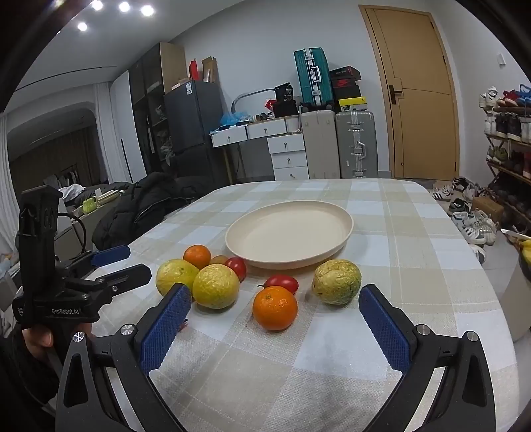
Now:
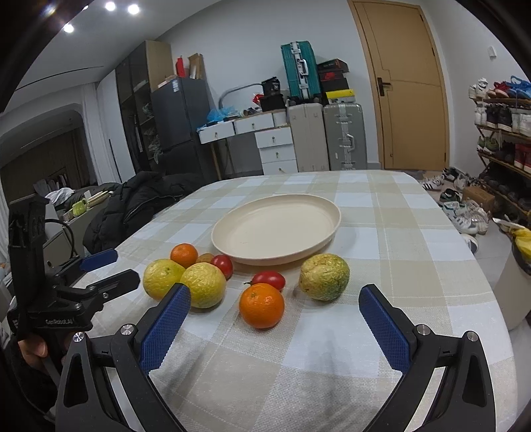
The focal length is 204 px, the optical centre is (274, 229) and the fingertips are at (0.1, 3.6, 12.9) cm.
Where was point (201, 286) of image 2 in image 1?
[215, 287]
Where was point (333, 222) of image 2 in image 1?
[345, 229]
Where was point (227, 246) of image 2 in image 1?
[240, 249]
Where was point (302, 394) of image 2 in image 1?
[312, 395]
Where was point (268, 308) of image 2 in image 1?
[282, 310]
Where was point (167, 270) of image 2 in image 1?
[181, 270]
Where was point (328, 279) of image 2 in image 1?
[341, 284]
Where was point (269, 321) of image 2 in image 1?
[282, 323]
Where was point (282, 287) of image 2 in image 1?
[295, 290]
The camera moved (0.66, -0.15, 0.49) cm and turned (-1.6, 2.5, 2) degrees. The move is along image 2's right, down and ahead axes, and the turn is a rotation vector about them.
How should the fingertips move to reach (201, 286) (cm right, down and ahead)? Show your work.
In image 1: (215, 287)
Lens distortion: small
Without the rotation = (215, 287) rotated by (1.6, -2.5, -2) degrees = (208, 284)
Disparity in x = 208 - 201 = 7 px, too small to triangulate
Depth ~ 18.6 cm
Right of the camera ~ -7.2 cm
Down from the camera ~ 5.6 cm
Offset = (right, down, depth) - fingertips = (-7.2, 5.6, 18.6) - (0.1, 3.6, 12.9) = (-7.3, 2.0, 5.7) cm
Between the fingers? no
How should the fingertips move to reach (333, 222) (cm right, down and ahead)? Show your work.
In image 1: (345, 229)
Lens distortion: small
Without the rotation = (345, 229) rotated by (1.6, -2.5, -2) degrees = (335, 221)
Disparity in x = 335 - 333 = 2 px, too small to triangulate
Depth ~ 29.6 cm
Right of the camera ~ 8.7 cm
Down from the camera ~ -1.1 cm
Offset = (right, down, depth) - fingertips = (8.7, -1.1, 29.6) - (0.1, 3.6, 12.9) = (8.6, -4.7, 16.7) cm
Between the fingers? no
